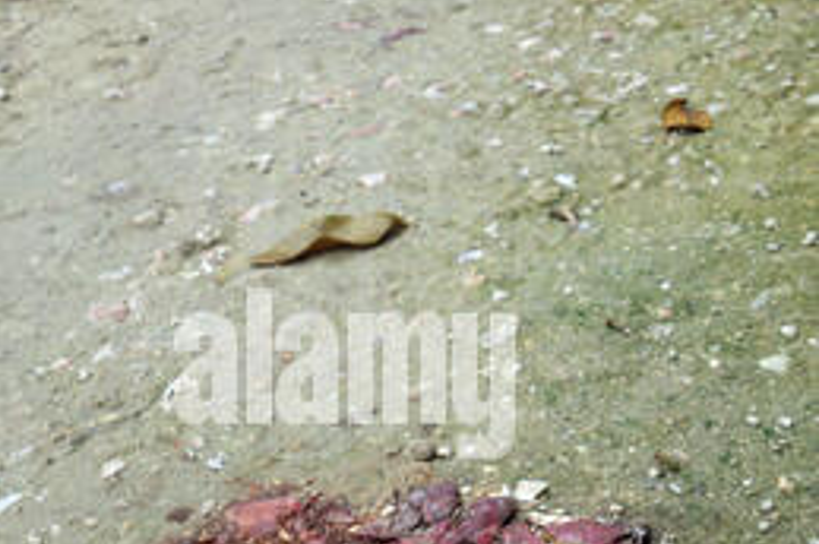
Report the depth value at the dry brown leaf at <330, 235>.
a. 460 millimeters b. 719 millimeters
b.

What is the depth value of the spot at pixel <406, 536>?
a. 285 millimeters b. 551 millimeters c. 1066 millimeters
b.

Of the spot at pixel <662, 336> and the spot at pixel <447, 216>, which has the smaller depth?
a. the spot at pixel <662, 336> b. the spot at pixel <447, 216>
a.

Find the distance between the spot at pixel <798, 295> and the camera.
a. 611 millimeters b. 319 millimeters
a.

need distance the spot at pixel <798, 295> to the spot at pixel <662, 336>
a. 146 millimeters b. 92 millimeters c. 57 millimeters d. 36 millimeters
c.

